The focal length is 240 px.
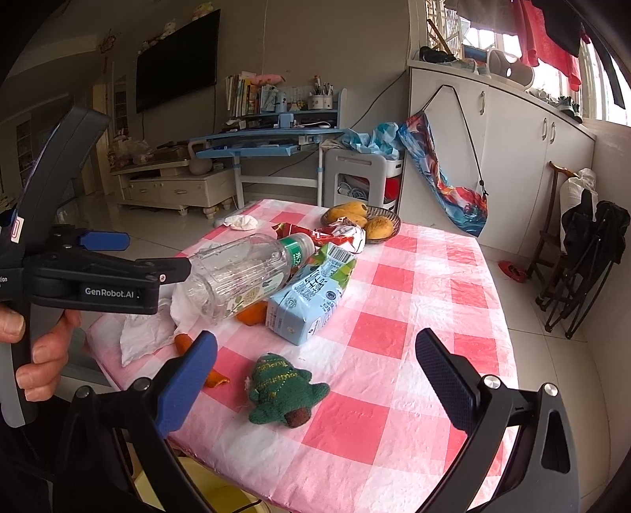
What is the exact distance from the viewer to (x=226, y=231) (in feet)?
1.438

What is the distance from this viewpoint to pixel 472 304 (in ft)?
0.903

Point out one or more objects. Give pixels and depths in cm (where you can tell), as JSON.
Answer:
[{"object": "carton", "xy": [312, 300], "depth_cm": 22.8}, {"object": "folding chair", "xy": [584, 253]}, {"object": "green knitted tree toy", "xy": [284, 391], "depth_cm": 16.1}, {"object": "bottle", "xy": [241, 276], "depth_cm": 20.8}]

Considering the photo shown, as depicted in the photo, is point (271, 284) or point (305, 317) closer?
point (305, 317)

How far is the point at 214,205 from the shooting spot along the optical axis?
1.552 m

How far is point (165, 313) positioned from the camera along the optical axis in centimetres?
23.7

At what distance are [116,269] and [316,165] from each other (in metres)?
1.486

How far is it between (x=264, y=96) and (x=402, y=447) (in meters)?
1.670

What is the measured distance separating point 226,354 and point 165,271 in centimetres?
11.7

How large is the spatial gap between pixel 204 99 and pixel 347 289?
199.5 centimetres

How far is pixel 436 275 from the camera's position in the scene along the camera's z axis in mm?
333

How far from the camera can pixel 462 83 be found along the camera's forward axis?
0.751m

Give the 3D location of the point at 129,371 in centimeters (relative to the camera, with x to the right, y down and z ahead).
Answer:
(-19.0, 10.9, 17.7)

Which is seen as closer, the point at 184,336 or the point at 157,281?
the point at 157,281

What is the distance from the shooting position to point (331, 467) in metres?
0.131

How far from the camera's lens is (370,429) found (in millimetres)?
156

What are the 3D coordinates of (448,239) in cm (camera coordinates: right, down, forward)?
(26.0, -5.0, 42.5)

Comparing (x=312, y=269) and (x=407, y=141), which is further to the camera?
(x=407, y=141)
